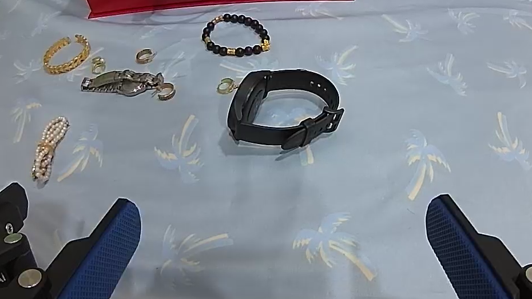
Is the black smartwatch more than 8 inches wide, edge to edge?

No

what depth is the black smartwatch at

Approx. 9.9 inches

